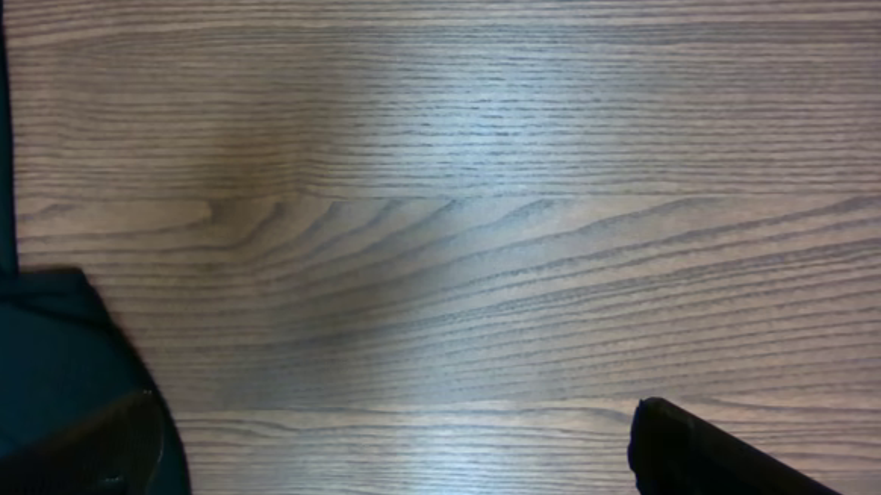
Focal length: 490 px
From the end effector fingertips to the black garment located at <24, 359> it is 26.5 cm.
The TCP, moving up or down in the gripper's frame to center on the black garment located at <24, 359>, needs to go 10.0 cm down.
